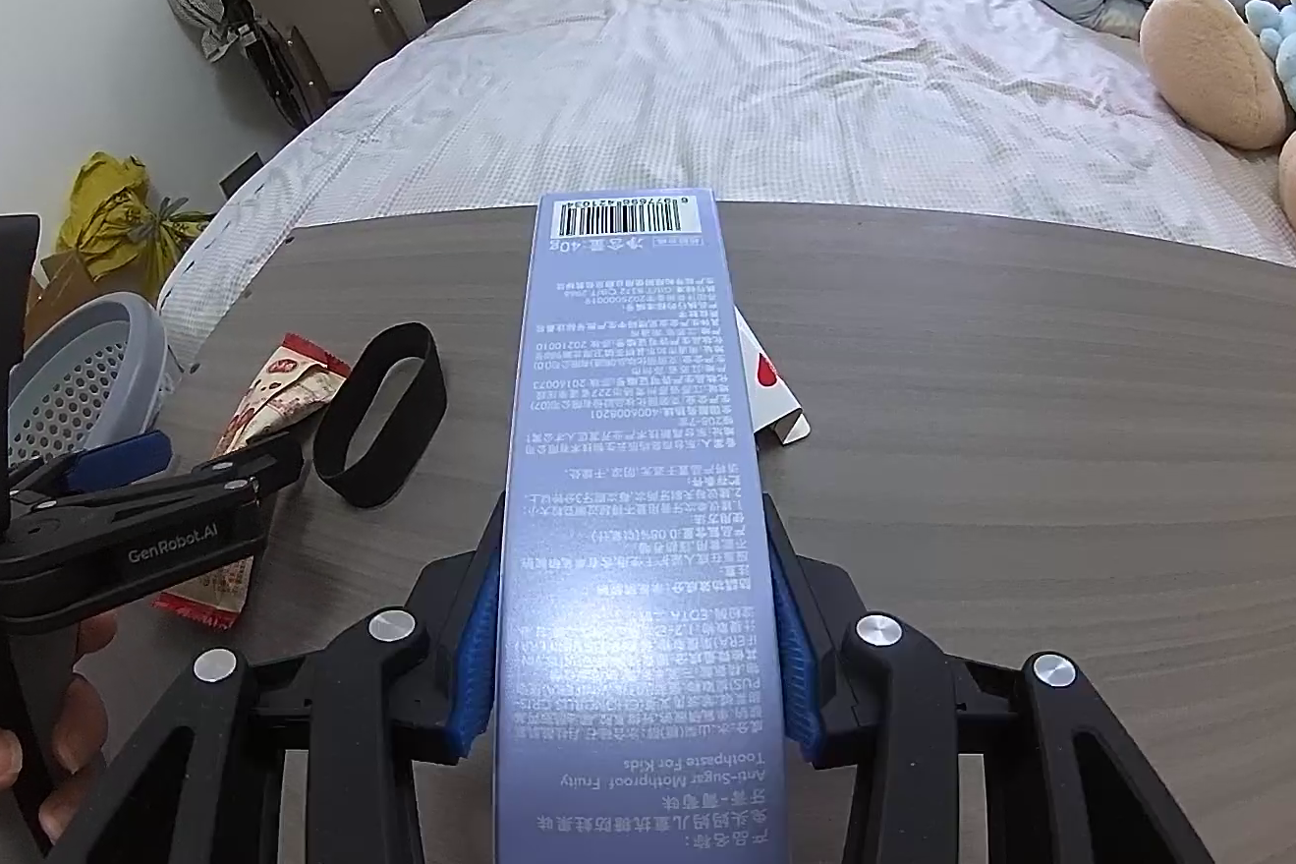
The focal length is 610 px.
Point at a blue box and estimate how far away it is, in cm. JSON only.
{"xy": [639, 730], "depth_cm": 7.7}
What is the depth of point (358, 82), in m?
1.19
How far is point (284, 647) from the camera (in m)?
0.16
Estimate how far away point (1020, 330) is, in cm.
18.9
